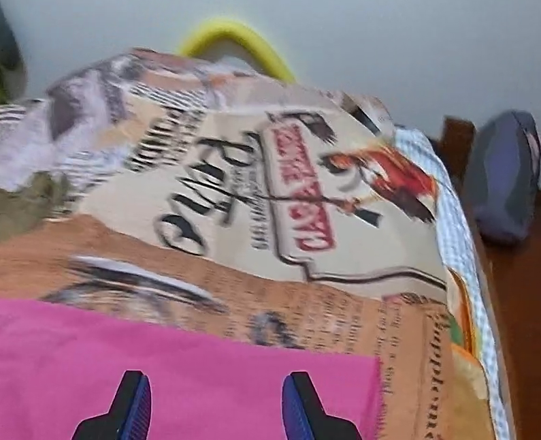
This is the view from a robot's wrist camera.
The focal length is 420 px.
### What is the true 3D distance from pixel (35,86) to pixel (507,79)?
1.89 metres

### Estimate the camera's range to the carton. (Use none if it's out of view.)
none

### Could you estimate how far the grey-blue bag is from the camera? (Use none if it's out of view.)
1.22 metres

### What's the camera's distance to pixel (4,37)?
1.35 metres

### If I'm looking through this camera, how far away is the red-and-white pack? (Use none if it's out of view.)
none

